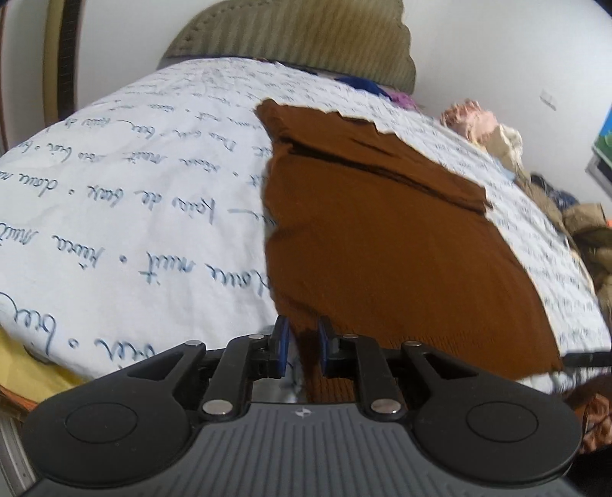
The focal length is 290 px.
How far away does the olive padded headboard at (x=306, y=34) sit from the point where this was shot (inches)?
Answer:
I'd estimate 46.4 inches.
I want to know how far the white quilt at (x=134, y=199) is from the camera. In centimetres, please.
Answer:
The depth is 19.7 centimetres.
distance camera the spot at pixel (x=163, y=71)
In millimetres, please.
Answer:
That's 526 millimetres.
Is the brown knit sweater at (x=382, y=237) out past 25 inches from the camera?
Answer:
No
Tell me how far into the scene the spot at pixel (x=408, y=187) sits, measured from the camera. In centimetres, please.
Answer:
39.2 centimetres, roughly.
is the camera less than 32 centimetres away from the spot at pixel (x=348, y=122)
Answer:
No
